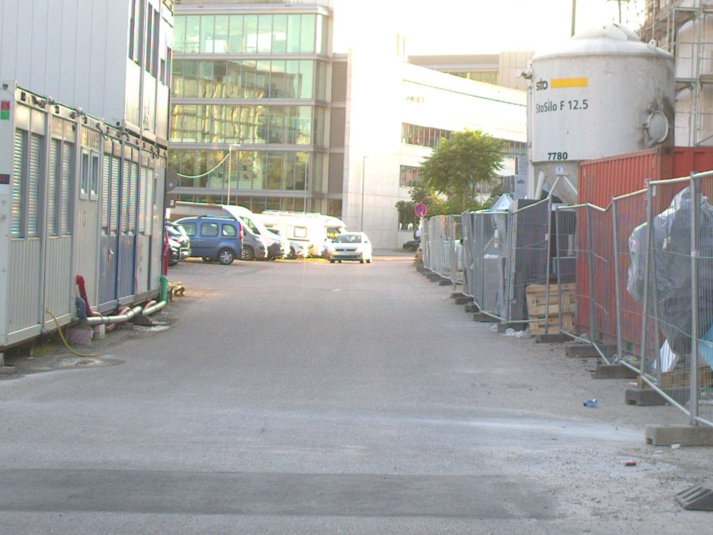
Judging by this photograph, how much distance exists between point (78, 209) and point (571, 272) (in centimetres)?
992

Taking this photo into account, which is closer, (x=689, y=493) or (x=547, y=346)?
(x=689, y=493)

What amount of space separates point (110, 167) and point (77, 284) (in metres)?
3.25

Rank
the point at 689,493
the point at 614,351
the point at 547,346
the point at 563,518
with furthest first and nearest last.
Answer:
the point at 547,346
the point at 614,351
the point at 689,493
the point at 563,518

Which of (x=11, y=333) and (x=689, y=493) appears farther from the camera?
(x=11, y=333)

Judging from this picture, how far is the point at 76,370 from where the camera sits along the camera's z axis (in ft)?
69.1

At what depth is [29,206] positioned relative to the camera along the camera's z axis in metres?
20.3

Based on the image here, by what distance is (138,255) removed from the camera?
3030cm

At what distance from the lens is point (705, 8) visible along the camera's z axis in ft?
178

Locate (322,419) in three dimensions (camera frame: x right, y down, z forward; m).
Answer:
(-0.29, 1.28, 16.21)

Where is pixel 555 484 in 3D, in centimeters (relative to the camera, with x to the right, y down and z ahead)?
(124, 134, 1184)

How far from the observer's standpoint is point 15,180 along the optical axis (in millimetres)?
20267

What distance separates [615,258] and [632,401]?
500cm

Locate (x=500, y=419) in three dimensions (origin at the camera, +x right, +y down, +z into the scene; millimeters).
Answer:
(1243, 1300, 16408)

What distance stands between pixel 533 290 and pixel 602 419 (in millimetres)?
14221

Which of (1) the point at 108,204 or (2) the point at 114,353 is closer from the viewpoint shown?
(2) the point at 114,353

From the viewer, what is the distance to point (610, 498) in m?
11.2

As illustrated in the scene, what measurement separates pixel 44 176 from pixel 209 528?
12155 mm

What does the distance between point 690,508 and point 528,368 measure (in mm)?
11706

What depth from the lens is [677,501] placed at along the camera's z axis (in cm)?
1107

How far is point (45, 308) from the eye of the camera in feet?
71.9

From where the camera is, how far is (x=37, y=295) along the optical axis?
21.2 m

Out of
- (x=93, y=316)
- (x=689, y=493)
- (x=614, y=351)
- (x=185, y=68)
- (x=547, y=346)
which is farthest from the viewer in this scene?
(x=185, y=68)
